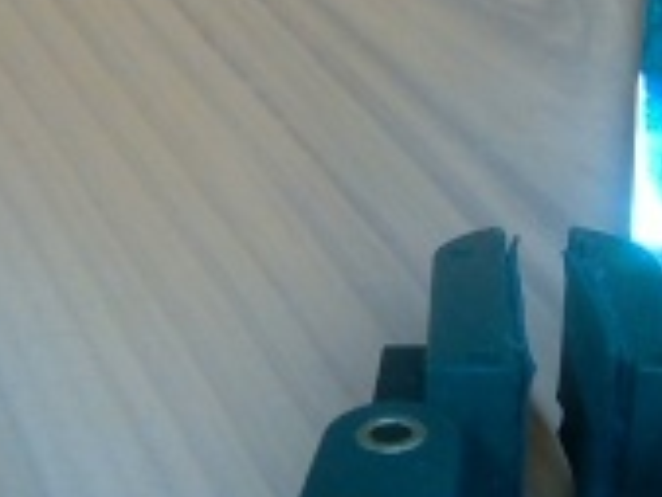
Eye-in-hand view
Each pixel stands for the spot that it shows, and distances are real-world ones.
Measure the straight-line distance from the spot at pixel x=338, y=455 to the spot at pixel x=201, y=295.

0.063m

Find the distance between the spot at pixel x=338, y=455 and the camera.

0.067m

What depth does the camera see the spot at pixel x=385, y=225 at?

0.128m

